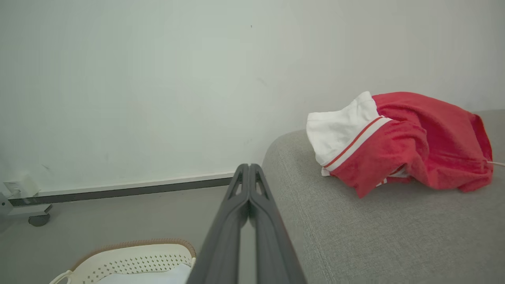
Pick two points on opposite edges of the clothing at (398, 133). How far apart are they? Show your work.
Physical span ≈ 12.3 cm
Endpoints: (396, 92), (401, 182)
Apparent span = √((401 - 396)² + (182 - 92)²) = 90 px
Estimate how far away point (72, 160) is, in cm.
75.7
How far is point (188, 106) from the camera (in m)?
0.68
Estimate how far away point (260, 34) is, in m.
0.58
